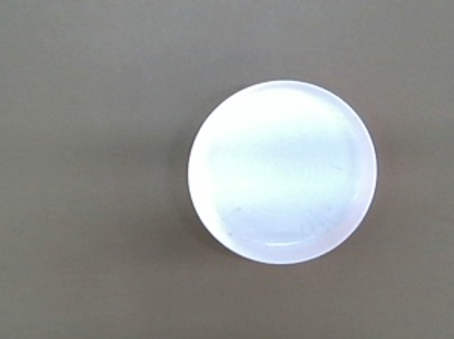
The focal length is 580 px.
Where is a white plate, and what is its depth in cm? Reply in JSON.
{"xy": [283, 170], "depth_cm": 58.7}
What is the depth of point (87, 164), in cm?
59.2
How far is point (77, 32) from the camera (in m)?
0.57
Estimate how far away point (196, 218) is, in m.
0.60
